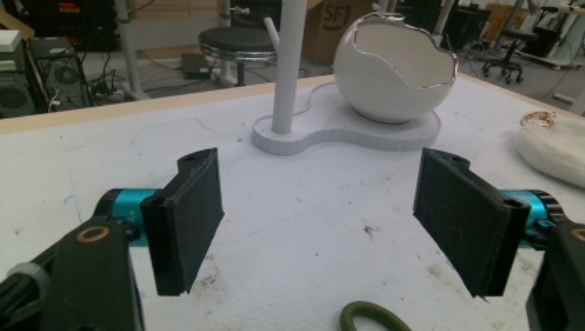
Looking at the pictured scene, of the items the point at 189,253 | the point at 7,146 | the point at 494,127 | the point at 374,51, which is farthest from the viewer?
the point at 494,127

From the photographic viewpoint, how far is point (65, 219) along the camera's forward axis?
199mm

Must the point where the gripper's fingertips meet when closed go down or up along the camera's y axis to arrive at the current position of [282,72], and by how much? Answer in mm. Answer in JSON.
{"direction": "up", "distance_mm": 92}

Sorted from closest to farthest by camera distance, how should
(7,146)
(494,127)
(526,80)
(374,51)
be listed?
(7,146)
(374,51)
(494,127)
(526,80)

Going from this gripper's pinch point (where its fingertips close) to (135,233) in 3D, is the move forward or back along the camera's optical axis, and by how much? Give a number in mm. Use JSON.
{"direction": "back", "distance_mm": 37}

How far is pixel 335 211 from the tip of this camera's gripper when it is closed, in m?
0.132

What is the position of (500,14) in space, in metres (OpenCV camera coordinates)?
(2.344, -1.711, 3.357)

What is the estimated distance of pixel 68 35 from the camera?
84.15 inches

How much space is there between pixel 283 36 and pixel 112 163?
0.182 meters

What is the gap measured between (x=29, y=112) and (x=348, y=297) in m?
1.419

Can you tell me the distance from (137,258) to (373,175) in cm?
20.6

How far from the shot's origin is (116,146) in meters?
0.274

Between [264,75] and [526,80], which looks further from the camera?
[526,80]

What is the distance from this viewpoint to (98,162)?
0.829ft

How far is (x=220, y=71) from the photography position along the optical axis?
6.780 feet

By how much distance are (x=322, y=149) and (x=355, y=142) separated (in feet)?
0.137

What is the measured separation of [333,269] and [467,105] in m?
0.411

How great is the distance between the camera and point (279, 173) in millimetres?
271

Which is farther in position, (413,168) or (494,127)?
(494,127)

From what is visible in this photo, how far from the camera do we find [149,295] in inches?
6.50

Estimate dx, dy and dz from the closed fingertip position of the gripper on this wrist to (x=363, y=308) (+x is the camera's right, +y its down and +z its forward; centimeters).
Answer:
(3.1, 7.4, 5.7)

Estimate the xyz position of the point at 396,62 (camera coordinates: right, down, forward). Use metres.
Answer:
(0.137, -0.136, 0.393)

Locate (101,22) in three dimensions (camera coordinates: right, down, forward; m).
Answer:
(-1.384, -1.034, 2.147)

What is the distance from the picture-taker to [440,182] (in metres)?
0.094

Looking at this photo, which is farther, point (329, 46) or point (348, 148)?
point (329, 46)

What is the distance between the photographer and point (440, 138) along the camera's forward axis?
36.7 centimetres

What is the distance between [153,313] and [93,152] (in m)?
0.172
